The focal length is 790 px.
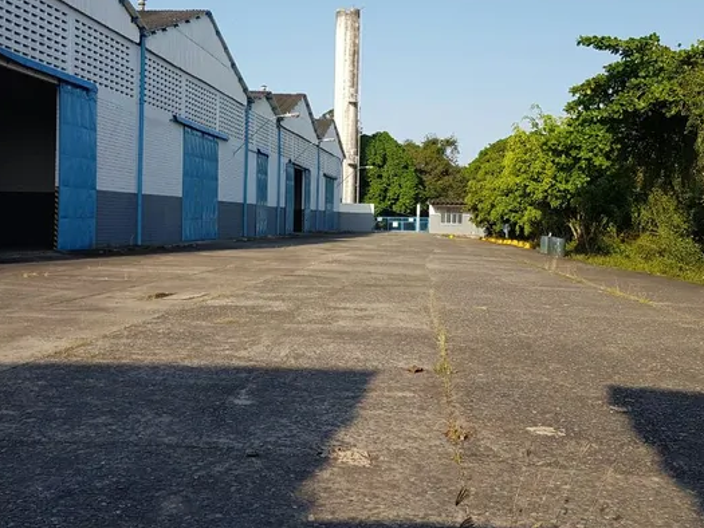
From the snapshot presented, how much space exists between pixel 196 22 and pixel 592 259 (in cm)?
1776

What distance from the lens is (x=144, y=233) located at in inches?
1033

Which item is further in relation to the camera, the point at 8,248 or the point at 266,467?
the point at 8,248

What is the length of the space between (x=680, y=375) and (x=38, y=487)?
4.71 metres

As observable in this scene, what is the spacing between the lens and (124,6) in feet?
79.2

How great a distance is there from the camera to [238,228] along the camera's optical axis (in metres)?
37.5

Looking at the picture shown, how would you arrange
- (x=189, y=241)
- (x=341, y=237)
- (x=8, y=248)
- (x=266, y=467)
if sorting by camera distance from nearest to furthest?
(x=266, y=467)
(x=8, y=248)
(x=189, y=241)
(x=341, y=237)

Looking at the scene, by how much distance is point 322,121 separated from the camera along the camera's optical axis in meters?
67.6

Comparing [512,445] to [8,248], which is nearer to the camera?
[512,445]

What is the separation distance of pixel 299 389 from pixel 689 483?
7.72 ft

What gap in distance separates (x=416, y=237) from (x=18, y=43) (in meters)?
45.8

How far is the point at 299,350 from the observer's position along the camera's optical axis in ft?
21.4

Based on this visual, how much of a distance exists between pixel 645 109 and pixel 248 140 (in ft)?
70.7

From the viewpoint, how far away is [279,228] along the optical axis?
4687 centimetres

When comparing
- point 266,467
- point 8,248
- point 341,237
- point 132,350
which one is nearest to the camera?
point 266,467

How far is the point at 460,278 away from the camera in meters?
16.8

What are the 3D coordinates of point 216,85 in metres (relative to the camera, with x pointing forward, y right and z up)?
(33.20, -5.78, 7.64)

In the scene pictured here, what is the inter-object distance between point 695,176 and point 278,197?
27.8 metres

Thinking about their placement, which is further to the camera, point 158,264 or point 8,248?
point 8,248

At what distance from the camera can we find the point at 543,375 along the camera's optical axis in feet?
19.2

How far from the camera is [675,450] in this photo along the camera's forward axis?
13.1ft

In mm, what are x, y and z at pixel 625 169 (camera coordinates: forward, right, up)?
(25379, 8755, 3046)

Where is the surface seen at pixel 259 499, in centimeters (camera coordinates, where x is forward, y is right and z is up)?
(307, -35, -89)
